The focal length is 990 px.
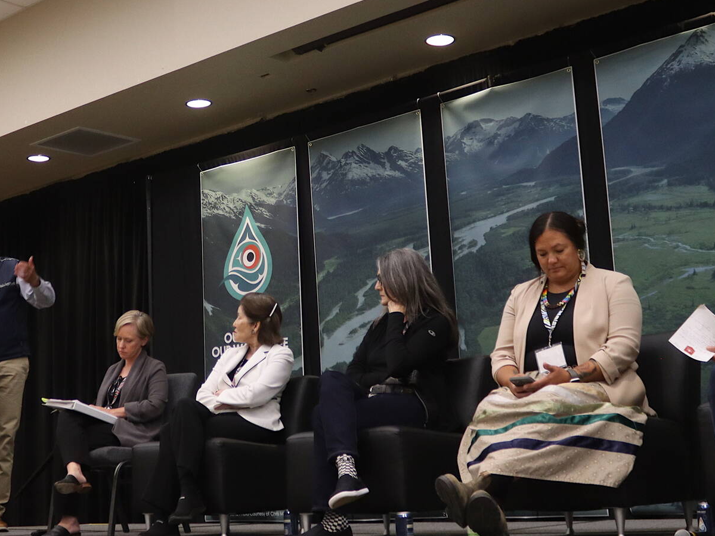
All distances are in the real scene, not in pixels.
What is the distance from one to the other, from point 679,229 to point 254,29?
226 centimetres

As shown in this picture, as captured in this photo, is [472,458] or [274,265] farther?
[274,265]

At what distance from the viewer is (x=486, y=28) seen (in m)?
5.15

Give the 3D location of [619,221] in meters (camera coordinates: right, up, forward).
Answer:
(1.24, 0.22, 4.83)

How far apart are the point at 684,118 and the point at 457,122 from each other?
1.21 meters

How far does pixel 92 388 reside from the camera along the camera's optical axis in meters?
6.75

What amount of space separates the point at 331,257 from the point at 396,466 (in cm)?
289

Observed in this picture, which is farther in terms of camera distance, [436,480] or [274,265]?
[274,265]

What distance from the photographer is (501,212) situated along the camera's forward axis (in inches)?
204

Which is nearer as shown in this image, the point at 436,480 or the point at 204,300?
the point at 436,480

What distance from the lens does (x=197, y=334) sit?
6328mm

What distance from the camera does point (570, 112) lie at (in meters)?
5.02

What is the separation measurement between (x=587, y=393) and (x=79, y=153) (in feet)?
15.3

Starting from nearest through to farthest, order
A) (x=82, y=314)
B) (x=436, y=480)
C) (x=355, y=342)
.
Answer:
1. (x=436, y=480)
2. (x=355, y=342)
3. (x=82, y=314)

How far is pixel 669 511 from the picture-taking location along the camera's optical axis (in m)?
4.41

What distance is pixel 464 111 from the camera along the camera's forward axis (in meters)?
5.40

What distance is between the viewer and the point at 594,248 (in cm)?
488

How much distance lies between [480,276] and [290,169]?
147 centimetres

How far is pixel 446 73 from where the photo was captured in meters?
5.51

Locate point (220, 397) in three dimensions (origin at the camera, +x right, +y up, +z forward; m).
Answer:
(-0.53, -0.50, 3.77)

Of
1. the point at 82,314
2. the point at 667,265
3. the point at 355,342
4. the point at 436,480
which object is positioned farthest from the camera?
the point at 82,314

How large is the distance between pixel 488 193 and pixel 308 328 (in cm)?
137

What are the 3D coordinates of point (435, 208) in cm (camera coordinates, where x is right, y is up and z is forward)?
(42, 32, 543)
